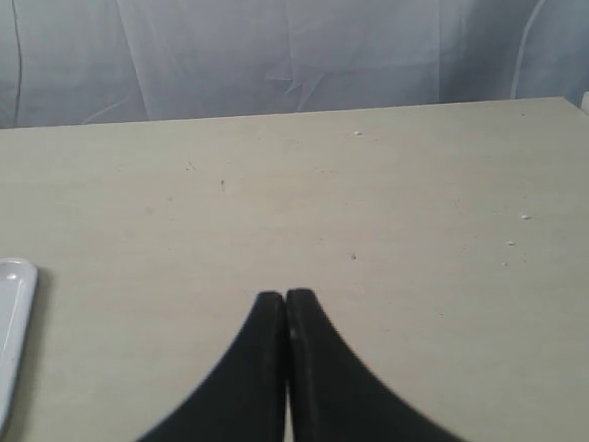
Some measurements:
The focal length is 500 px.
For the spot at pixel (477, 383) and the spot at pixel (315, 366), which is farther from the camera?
the spot at pixel (477, 383)

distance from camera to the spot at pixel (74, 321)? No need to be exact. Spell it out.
three hundred seventy-nine millimetres

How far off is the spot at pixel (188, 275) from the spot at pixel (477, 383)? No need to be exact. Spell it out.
two hundred twenty-eight millimetres

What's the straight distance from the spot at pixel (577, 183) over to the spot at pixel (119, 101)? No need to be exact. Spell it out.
six hundred sixty-seven millimetres

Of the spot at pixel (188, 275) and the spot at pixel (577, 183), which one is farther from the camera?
the spot at pixel (577, 183)

